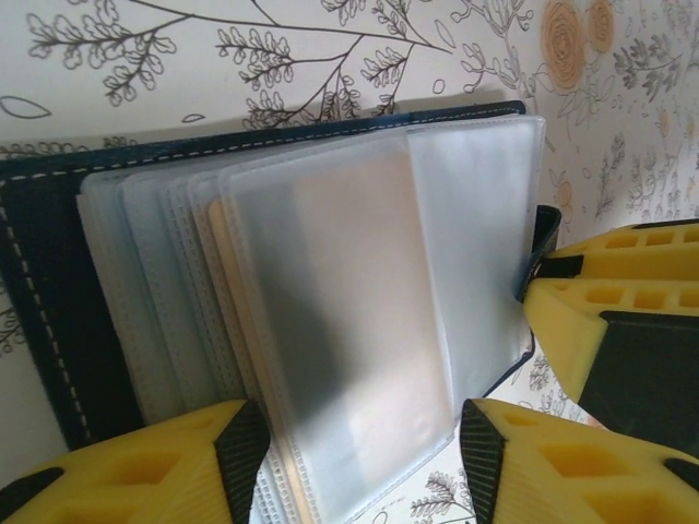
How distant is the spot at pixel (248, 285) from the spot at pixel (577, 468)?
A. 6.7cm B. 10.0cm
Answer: A.
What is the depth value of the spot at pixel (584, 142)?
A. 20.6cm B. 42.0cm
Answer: A.
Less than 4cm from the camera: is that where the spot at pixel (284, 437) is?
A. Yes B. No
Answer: B.
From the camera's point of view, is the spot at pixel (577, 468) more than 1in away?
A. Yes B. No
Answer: A.
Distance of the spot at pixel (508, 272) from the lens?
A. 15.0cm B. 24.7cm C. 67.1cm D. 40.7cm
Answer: A.
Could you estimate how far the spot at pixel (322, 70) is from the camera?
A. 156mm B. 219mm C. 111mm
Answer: C.
